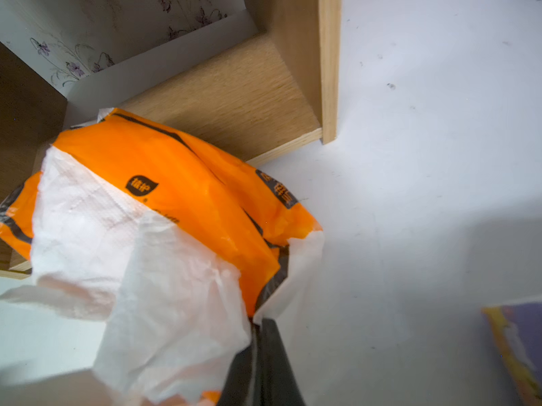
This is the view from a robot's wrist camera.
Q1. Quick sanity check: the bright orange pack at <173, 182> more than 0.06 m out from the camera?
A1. yes

